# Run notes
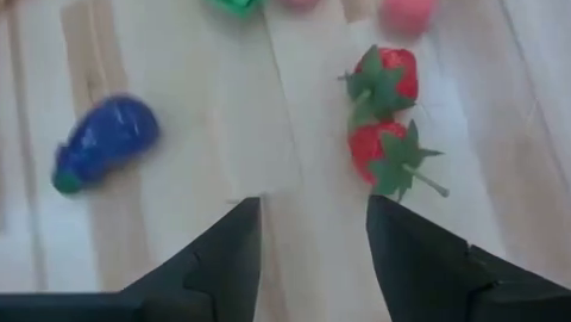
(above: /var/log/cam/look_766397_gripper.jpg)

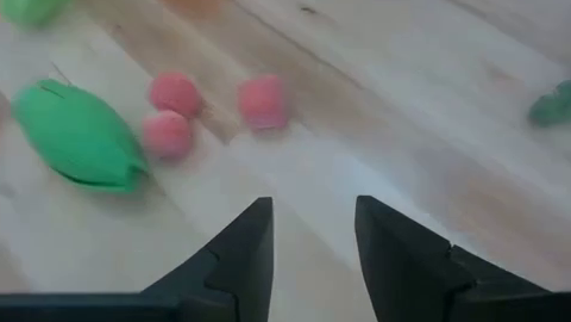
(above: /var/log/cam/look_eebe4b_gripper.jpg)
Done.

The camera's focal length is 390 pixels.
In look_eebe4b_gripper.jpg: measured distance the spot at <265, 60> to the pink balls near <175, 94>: 6.1cm
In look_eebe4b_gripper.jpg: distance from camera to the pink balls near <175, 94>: 22.5cm
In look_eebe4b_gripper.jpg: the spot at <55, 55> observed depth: 28.9cm
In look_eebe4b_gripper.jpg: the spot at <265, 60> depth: 24.5cm
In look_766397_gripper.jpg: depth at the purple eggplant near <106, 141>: 20.7cm
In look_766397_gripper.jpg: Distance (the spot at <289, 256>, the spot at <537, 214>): 12.3cm
